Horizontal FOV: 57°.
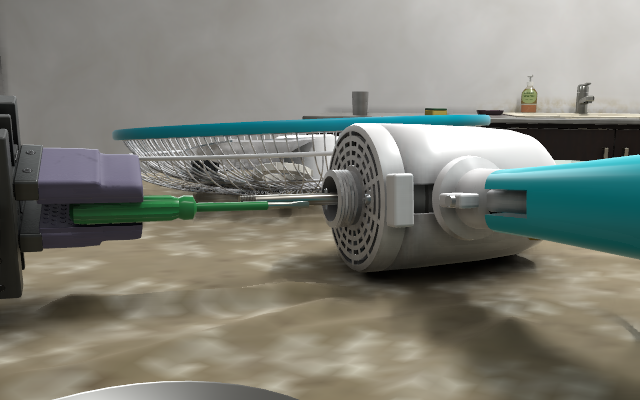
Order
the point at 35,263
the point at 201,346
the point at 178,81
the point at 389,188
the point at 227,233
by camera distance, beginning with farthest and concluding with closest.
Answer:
1. the point at 178,81
2. the point at 227,233
3. the point at 35,263
4. the point at 389,188
5. the point at 201,346

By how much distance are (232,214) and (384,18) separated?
8.316ft

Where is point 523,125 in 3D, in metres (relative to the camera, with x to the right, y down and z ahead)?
(0.789, -0.289, 2.273)

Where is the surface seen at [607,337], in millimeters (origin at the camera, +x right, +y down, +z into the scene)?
(145, 69, 296)

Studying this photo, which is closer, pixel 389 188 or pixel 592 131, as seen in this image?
pixel 389 188

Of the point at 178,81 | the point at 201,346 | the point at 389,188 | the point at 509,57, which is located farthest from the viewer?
the point at 178,81

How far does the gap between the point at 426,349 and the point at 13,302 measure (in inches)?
9.36

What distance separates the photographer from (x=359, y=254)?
15.38 inches

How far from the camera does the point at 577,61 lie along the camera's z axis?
282.7 centimetres

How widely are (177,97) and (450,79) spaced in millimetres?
1437

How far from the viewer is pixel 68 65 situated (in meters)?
3.213

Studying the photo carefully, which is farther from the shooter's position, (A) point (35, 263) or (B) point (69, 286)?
(A) point (35, 263)

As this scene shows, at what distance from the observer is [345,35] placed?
296.8 cm

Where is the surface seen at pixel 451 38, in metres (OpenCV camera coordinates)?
(0.649, -0.798, 2.895)

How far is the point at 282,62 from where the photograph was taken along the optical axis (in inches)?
119.58

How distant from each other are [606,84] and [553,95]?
0.808 feet

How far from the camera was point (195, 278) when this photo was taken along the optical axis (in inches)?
15.30

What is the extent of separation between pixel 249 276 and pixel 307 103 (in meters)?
2.717

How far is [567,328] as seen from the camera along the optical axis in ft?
1.007

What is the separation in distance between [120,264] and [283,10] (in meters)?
2.765

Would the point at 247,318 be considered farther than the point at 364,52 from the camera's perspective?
No

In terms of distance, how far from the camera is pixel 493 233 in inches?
15.34

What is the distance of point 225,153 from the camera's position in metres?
0.625
